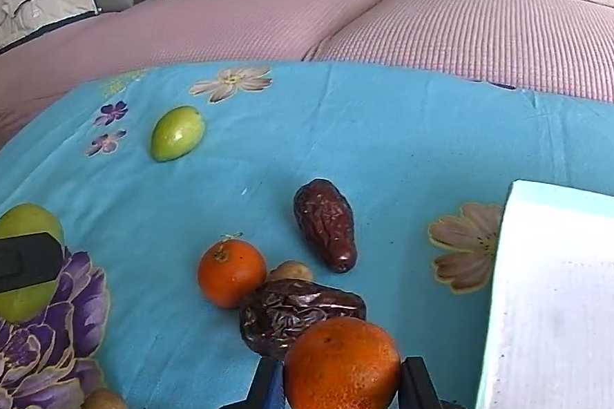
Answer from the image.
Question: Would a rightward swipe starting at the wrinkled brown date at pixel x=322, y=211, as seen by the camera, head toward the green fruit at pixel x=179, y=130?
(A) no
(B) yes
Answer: A

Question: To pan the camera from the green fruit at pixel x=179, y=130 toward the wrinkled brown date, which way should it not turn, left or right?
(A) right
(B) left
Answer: B

